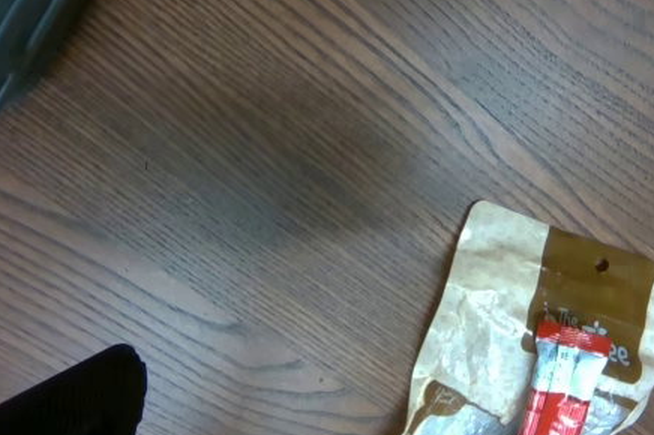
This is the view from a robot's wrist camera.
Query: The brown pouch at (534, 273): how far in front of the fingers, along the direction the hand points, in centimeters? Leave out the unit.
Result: 13.7
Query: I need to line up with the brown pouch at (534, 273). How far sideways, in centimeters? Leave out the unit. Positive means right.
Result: +7.2
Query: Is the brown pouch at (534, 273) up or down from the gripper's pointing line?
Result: down
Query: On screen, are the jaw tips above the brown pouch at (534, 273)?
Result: no
